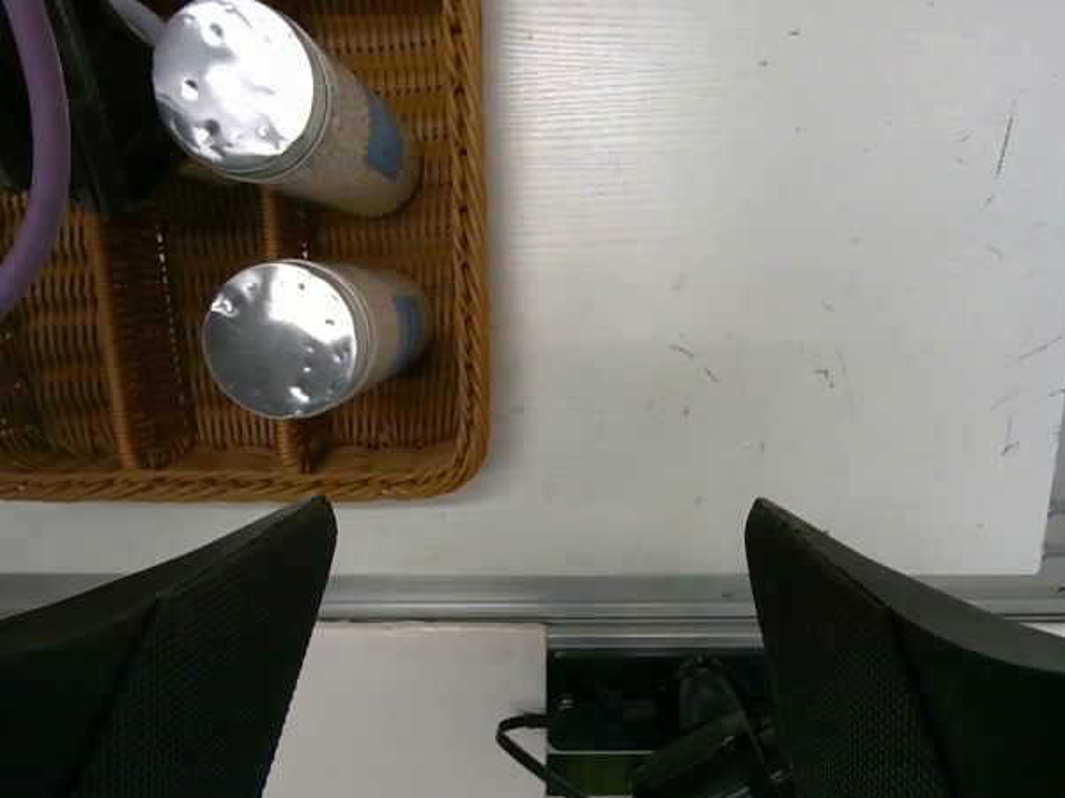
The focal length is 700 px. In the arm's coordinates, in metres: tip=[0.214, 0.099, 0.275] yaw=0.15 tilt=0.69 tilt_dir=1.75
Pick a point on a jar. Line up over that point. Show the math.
Jar: pixel (257, 105)
Where the gripper would land: (568, 375)
Gap right in the image ≈ -0.102 m
Gap up in the image ≈ 0.109 m
Image right, in the arm's axes = (cos(yaw), sin(yaw)) = (cos(0.15), sin(0.15)) = (0.989, 0.149)
Image up, in the arm's axes = (-sin(yaw), cos(yaw)) = (-0.149, 0.989)
Move = gap right × image right + gap up × image up = -0.102 × (0.989, 0.149) + 0.109 × (-0.149, 0.989) = (-0.117, 0.093) m
Goal = tip + move = (0.214, 0.099) + (-0.117, 0.093) = (0.097, 0.192) m
Distance to move = √((-0.117)² + 0.093²) = 0.149 m
Lined up already (within 0.02 m)? 0.149 ≥ 0.02, so no
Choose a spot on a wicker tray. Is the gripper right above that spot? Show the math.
Wicker tray: pixel (115, 414)
Where the gripper would land: (568, 375)
Gap right in the image ≈ -0.232 m
Gap up in the image ≈ -0.015 m
Image right, in the arm's axes = (cos(yaw), sin(yaw)) = (cos(0.15), sin(0.15)) = (0.989, 0.149)
Image up, in the arm's axes = (-sin(yaw), cos(yaw)) = (-0.149, 0.989)
Move = gap right × image right + gap up × image up = -0.232 × (0.989, 0.149) + (-0.015) × (-0.149, 0.989) = (-0.227, -0.049) m
Goal = tip + move = (0.214, 0.099) + (-0.227, -0.049) = (-0.013, 0.050) m
Distance to move = √((-0.227)² + (-0.049)²) = 0.232 m
Lined up (within 0.02 m)? 0.232 ≥ 0.02, so no
